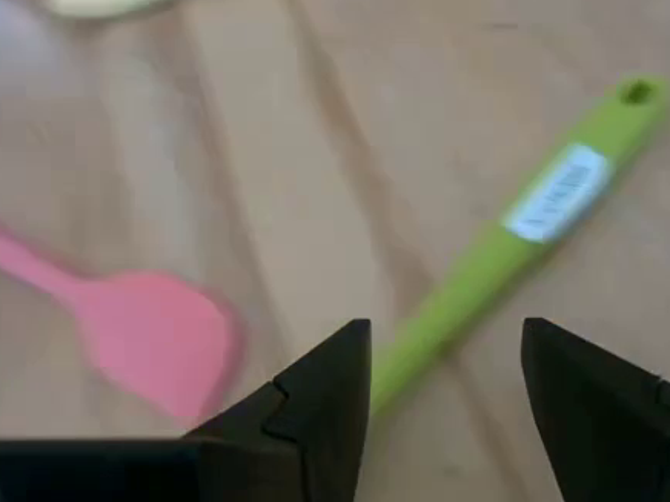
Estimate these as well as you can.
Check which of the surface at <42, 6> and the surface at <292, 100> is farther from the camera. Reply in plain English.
Probably the surface at <42, 6>.
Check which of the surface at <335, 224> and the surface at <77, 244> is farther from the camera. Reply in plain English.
Probably the surface at <77, 244>.
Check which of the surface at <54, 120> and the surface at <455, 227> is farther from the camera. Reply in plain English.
Probably the surface at <54, 120>.
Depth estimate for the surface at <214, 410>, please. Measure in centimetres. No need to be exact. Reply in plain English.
Roughly 16 centimeters.
